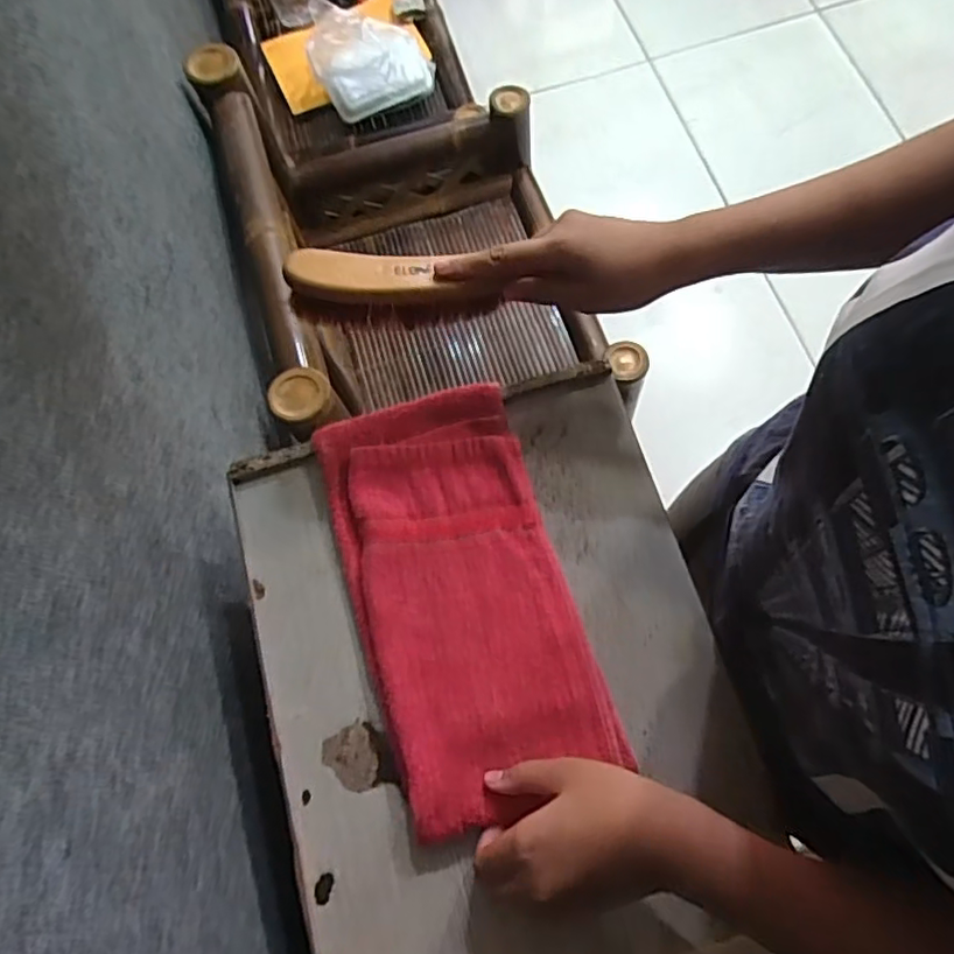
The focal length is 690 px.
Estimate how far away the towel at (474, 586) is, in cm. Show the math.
Edges: (382, 408), (510, 820)
Actual span ≈ 29.2 cm
Apparent span = √((510 - 382)² + (820 - 408)²) = 431 px
Depth = focal length · actual span / apparent span = 690 · 29.2 / 431 = 46.7 cm
